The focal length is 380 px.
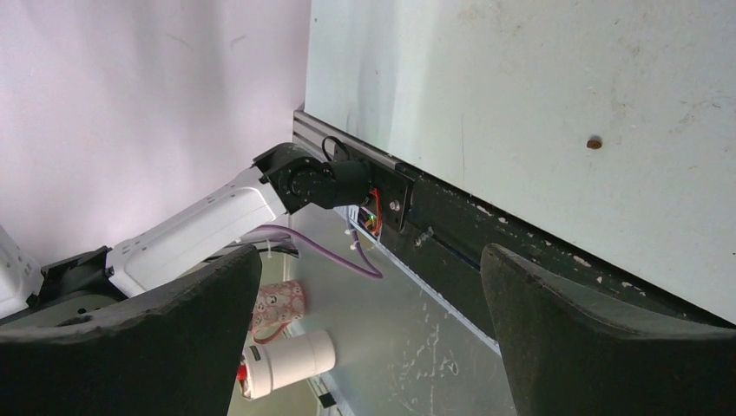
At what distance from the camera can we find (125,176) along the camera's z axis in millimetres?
653

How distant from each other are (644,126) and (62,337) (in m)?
0.301

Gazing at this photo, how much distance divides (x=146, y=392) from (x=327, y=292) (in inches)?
25.30

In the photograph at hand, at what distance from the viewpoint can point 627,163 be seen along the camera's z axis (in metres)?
0.252

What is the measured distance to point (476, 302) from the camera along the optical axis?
37.7 cm

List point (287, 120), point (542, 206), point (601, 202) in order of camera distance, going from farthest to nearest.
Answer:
point (287, 120) > point (542, 206) > point (601, 202)

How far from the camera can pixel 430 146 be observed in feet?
1.387

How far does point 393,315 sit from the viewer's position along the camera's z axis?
20.32 inches

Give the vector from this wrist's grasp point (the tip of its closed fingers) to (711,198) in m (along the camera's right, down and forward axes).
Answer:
(0.199, -0.024, 0.067)

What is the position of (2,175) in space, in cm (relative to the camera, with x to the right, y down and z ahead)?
(-56.5, -5.1, 56.7)

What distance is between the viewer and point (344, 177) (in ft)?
1.584

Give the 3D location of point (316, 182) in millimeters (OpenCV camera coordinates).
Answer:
(-66, -31, 449)

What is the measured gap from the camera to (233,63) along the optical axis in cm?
67.1

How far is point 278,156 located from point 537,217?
0.300 meters

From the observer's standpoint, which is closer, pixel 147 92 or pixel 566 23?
pixel 566 23

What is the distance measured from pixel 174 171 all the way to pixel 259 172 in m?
0.341

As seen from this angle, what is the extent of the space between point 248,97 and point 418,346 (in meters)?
0.539

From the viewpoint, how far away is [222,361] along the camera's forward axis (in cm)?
11.2

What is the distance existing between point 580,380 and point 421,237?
0.363 meters

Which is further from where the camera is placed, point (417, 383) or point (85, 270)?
point (417, 383)

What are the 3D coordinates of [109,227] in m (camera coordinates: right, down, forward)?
(-0.475, 0.034, 0.672)

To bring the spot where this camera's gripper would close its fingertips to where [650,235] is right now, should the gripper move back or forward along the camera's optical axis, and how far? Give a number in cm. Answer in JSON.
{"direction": "forward", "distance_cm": 9.5}

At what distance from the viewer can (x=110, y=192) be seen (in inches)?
25.66

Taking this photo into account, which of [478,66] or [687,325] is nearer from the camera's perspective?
[687,325]

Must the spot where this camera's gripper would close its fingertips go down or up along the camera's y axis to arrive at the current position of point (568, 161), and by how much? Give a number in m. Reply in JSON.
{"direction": "up", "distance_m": 0.054}

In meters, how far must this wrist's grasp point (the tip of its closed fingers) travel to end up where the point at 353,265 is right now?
0.449

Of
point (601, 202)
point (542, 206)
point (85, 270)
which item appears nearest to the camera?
point (601, 202)
